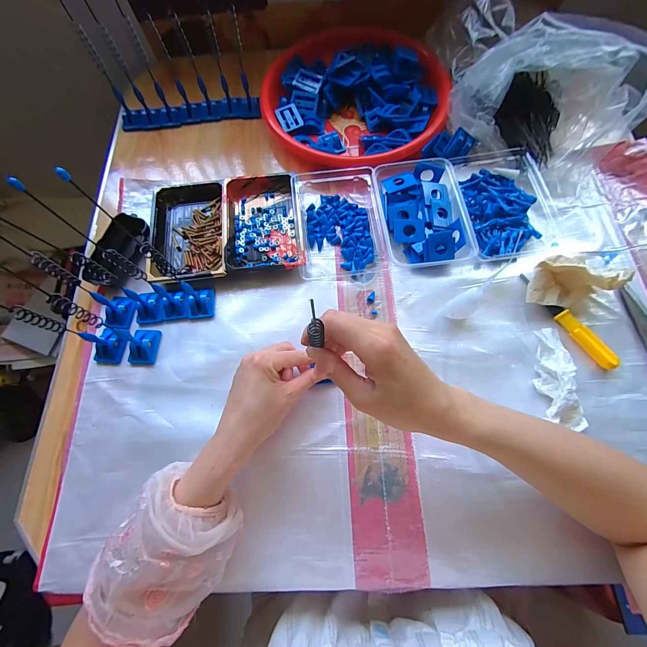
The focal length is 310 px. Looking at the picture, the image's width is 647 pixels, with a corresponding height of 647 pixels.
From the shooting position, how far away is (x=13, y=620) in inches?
34.66

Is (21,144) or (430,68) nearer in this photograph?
(430,68)

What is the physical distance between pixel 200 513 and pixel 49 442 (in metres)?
0.23

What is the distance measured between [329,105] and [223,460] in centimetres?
55.9

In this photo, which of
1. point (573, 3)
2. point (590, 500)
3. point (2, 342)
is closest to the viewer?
point (590, 500)

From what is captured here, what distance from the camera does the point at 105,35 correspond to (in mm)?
430

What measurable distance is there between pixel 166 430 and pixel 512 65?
0.66 m

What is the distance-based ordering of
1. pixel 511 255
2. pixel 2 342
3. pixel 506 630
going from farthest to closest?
pixel 2 342 > pixel 511 255 > pixel 506 630

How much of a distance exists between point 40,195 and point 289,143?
1127 millimetres

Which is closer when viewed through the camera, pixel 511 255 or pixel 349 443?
pixel 349 443

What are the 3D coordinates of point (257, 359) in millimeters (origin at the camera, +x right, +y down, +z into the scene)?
(-67, 37, 310)

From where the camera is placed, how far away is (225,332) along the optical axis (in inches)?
15.87

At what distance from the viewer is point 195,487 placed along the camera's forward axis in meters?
0.28

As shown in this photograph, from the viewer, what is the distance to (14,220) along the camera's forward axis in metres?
0.93

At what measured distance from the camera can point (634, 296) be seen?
39.2 cm

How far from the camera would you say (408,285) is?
415mm

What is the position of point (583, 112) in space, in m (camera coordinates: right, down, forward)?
(0.373, -0.302, 0.438)

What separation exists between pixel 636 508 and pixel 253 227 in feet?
1.66

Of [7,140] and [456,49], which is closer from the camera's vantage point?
[456,49]

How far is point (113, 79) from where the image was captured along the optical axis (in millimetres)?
492

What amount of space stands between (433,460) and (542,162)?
43.9cm

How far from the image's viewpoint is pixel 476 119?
460 mm

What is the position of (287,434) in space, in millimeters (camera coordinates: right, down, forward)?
(-42, 129, 354)
